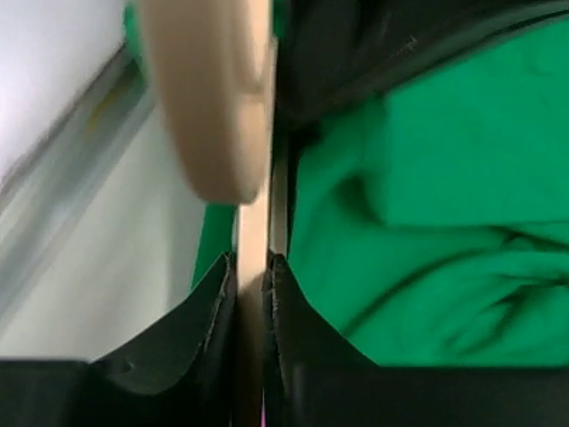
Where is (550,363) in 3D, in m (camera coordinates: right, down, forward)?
(0.153, 0.086, 0.317)

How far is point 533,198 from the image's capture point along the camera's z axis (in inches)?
13.82

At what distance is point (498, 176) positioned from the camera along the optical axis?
353mm

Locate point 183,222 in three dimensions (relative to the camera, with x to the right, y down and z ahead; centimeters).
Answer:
(-5.9, 0.5, 32.2)

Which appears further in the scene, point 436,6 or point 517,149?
point 517,149

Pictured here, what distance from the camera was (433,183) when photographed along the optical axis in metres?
0.340

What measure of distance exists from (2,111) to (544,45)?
36.2 cm

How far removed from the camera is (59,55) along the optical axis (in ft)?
1.094

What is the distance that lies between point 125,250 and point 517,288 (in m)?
0.232

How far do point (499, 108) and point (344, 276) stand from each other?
162 millimetres

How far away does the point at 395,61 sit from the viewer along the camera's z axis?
12.5cm

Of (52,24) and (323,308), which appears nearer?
(323,308)

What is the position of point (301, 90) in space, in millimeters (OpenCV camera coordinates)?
(5, -34, 153)

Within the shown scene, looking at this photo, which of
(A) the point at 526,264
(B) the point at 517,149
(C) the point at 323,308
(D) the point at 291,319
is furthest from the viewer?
(B) the point at 517,149

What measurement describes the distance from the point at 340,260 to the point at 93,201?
0.480 feet

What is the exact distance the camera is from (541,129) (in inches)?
14.62

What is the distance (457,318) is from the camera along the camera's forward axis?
318 millimetres

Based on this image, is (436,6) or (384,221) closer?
(436,6)

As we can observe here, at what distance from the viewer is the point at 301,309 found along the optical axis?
103 millimetres

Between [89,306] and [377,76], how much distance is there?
0.745 feet

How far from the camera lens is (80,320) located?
0.970 ft

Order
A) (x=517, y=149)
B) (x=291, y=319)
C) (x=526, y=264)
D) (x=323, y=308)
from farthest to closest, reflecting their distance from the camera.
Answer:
(x=517, y=149) > (x=526, y=264) > (x=323, y=308) > (x=291, y=319)

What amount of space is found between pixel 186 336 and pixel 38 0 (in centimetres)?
32.6
